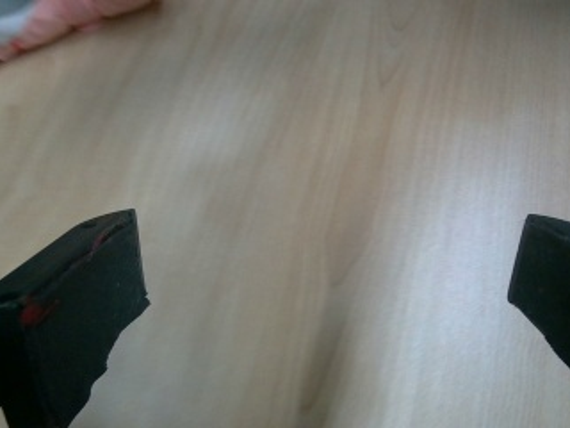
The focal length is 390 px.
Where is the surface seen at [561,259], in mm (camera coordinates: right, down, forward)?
(54, 9, 74)

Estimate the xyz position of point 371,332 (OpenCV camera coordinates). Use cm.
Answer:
(4.1, 5.6, 18.3)

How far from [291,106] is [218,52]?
6.5 centimetres

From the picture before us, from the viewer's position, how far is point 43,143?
236 mm

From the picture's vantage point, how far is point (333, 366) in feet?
0.585

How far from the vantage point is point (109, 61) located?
10.10 inches

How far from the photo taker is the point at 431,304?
186mm

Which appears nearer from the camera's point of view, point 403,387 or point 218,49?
point 403,387

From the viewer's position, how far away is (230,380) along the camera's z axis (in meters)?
0.179

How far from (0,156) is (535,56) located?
335 millimetres

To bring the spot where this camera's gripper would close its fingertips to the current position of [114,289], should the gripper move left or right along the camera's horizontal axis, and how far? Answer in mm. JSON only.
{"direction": "left", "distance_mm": 45}

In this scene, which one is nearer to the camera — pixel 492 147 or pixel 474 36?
pixel 492 147

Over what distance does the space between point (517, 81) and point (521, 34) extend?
38mm

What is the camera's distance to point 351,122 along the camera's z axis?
22.8cm

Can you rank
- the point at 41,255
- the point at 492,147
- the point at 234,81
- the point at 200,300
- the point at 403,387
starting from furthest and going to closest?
the point at 234,81 > the point at 492,147 > the point at 200,300 > the point at 403,387 > the point at 41,255

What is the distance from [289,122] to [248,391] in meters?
0.147

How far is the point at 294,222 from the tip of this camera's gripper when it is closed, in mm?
93

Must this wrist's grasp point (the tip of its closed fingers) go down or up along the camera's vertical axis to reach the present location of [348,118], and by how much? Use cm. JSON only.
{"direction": "up", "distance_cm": 6.4}

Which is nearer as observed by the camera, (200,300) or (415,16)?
(200,300)

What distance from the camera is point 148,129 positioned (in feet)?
0.769

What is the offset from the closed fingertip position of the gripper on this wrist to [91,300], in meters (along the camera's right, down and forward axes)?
(-0.046, 0.008, -0.043)

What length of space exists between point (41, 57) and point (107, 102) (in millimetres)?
66

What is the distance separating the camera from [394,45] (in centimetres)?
24.8

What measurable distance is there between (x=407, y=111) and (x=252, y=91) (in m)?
0.095

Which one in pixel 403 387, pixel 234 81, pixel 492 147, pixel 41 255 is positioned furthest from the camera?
pixel 234 81

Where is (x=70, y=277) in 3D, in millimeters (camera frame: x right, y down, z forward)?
(-36, 11, 65)

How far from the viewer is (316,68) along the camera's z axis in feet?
0.801
